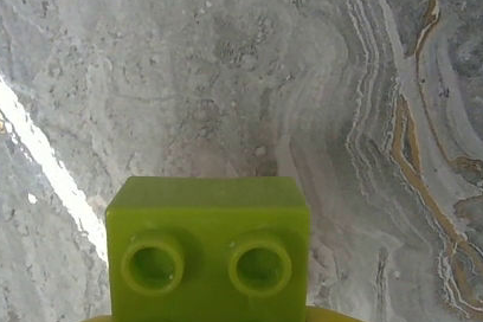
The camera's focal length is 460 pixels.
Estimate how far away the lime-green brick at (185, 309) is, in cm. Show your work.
Actual size ≈ 3.2 cm
Opposite edges: (113, 309), (304, 309)
Size in the image = 304 − 113 = 191 px
Depth = focal length × actual size / size in the image = 460 × 3.2 / 191 = 7.7 cm
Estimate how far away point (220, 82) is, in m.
0.12
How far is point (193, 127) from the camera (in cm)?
12.7
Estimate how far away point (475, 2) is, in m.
0.11
